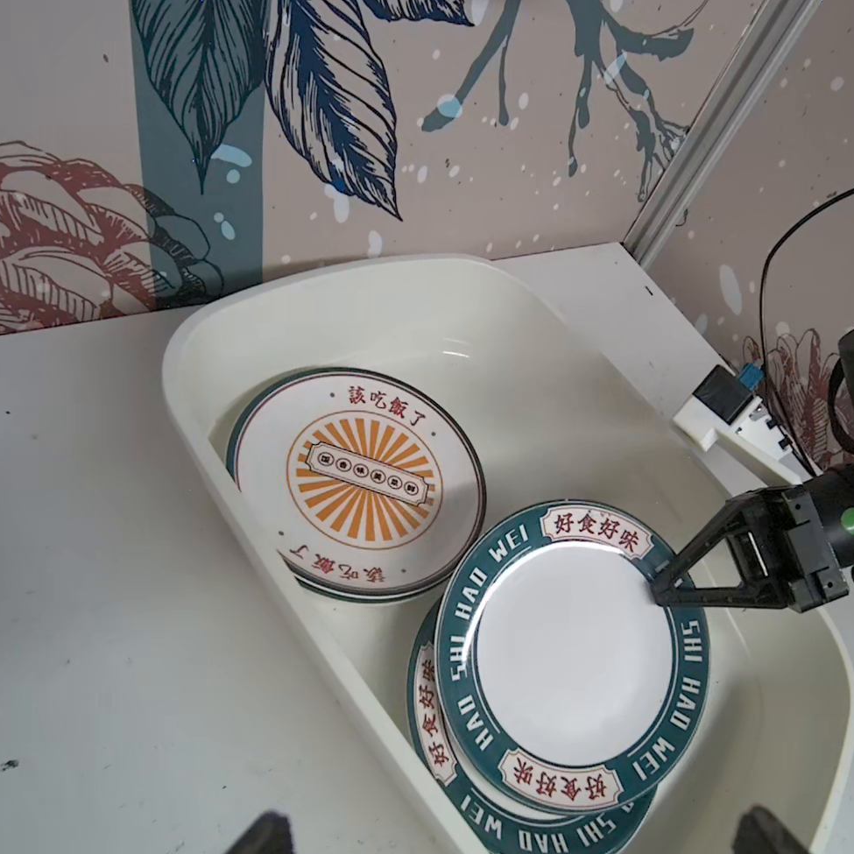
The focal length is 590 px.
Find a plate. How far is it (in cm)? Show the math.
Location: (576, 669)
Edge pixels: (443, 661), (707, 651)
Size in the image = √((707 - 443)² + (661 - 651)²) = 264 px
Physical size ≈ 17.7 cm
Depth = focal length · physical size / size in the image = 590 · 17.7 / 264 = 39.6 cm
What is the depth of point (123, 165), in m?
0.389
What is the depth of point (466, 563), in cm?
37.3
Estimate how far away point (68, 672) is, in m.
0.309
